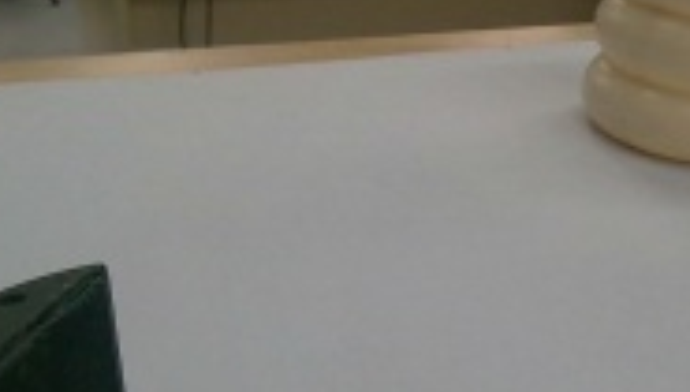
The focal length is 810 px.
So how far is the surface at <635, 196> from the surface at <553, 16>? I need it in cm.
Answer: 165.9 centimetres
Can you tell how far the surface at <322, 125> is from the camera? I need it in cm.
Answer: 39.4 centimetres
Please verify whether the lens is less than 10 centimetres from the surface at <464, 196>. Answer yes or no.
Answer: no
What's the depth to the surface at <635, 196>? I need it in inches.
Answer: 13.5 inches
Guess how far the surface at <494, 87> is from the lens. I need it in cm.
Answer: 45.5 centimetres
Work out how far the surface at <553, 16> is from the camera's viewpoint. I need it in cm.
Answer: 190.6 centimetres
